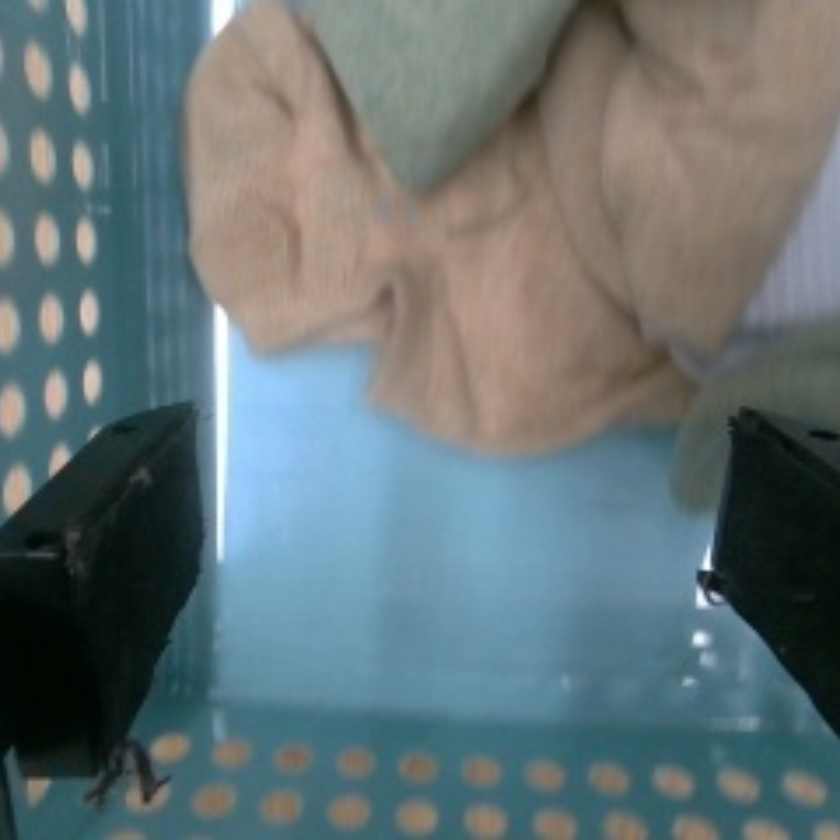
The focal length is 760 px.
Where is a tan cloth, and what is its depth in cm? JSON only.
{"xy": [523, 285], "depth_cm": 17.0}
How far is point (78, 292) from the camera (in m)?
0.16
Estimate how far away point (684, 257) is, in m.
0.14
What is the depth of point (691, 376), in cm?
15.4
